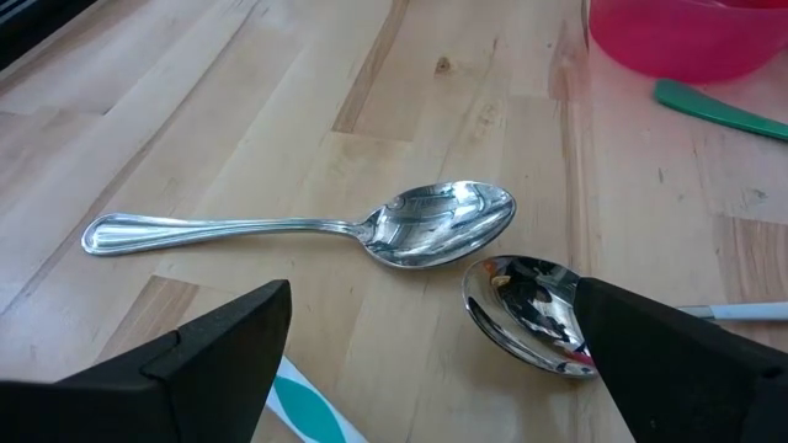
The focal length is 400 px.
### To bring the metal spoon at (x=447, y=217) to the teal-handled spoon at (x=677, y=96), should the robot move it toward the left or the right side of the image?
Right.

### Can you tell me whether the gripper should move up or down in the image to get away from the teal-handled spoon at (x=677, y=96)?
Down.

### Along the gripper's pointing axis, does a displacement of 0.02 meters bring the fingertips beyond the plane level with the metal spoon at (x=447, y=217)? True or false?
False.

